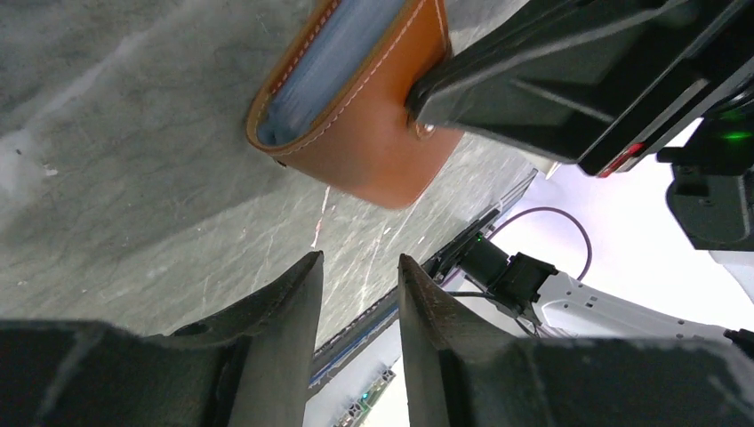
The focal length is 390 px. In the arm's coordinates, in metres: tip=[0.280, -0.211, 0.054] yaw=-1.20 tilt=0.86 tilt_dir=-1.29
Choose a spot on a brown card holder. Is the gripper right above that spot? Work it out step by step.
Brown card holder: pixel (364, 150)
Spot straight below the gripper: (281, 198)
Error right in the image ≈ 0.023 m
Error up in the image ≈ 0.032 m
Image right, in the arm's axes = (cos(yaw), sin(yaw)) = (cos(-1.20), sin(-1.20)) = (0.362, -0.932)
Image up, in the arm's axes = (-sin(yaw), cos(yaw)) = (0.932, 0.362)
Move = error right · image right + error up · image up = 0.023 · (0.362, -0.932) + 0.032 · (0.932, 0.362) = (0.038, -0.010) m
Goal = tip + move = (0.280, -0.211) + (0.038, -0.010) = (0.318, -0.221) m
Distance to move = √(0.038² + (-0.010)²) = 0.039 m
Lined up (within 0.02 m)? 0.039 ≥ 0.02, so no
